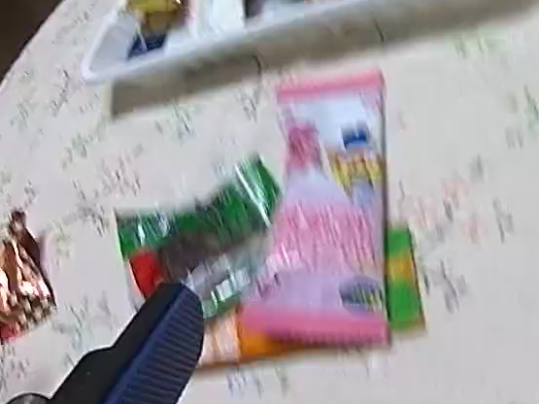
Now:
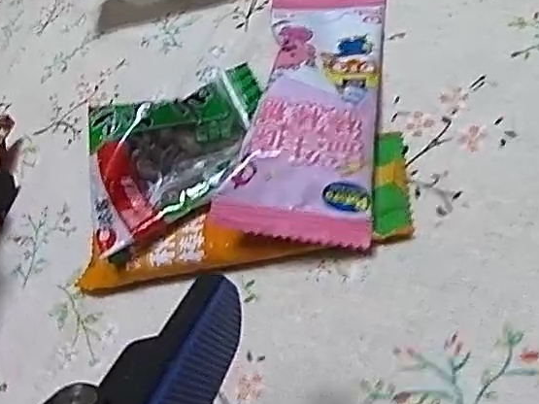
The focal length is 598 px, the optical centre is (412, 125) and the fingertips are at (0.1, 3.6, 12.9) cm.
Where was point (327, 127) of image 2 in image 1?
[339, 230]
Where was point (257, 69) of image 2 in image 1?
[270, 163]
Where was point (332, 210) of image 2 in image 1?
[350, 308]
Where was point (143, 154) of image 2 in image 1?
[172, 257]
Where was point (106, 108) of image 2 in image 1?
[131, 211]
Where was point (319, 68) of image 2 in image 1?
[326, 169]
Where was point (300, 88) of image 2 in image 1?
[312, 196]
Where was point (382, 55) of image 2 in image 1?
[384, 148]
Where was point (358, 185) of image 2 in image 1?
[372, 282]
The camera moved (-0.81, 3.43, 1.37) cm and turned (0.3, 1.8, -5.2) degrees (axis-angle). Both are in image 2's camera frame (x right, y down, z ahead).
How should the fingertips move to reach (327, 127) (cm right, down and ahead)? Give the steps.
Same point in image 1: (339, 230)
Lens distortion: small
Corrected for the turn = (339, 230) rotated by (-0.3, -1.8, 5.2) degrees = (310, 226)
Parallax in y = 226 - 127 = 99 px
Pixels from centre = 226 - 125 = 101 px
Depth = (focal length × move down - pixels from centre × move ahead) / parallax = (598 × 3.43 - 101 × 1.37) / 99 = (2051.14 - 138.37) / 99 = 1912.77 / 99 = 19.3 cm
Right of the camera = (x - centre x) × depth / focal length = (327 - 412) × 19.3 / 598 = -2.7 cm
Down from the camera = (y - centre y) × depth / focal length = (127 - 125) × 19.3 / 598 = 0.1 cm
Offset = (right, down, depth) - fingertips = (-2.7, 0.1, 19.3) - (0.1, 3.6, 12.9) = (-2.8, -3.5, 6.4) cm
Between the fingers? no
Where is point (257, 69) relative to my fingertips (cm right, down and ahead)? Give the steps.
Same point in image 1: (270, 163)
Lens distortion: small
Corrected for the turn = (270, 163) rotated by (-0.3, -1.8, 5.2) degrees = (247, 152)
Parallax in y = 152 - 69 = 83 px
Pixels from centre = 152 - 125 = 27 px
Depth = (focal length × move down - pixels from centre × move ahead) / parallax = (598 × 3.43 - 27 × 1.37) / 83 = (2051.14 - 36.99) / 83 = 2014.15 / 83 = 24.3 cm
Right of the camera = (x - centre x) × depth / focal length = (257 - 412) × 24.3 / 598 = -6.3 cm
Down from the camera = (y - centre y) × depth / focal length = (69 - 125) × 24.3 / 598 = -2.3 cm
Offset = (right, down, depth) - fingertips = (-6.3, -2.3, 24.3) - (0.1, 3.6, 12.9) = (-6.4, -5.9, 11.4) cm
Between the fingers? no
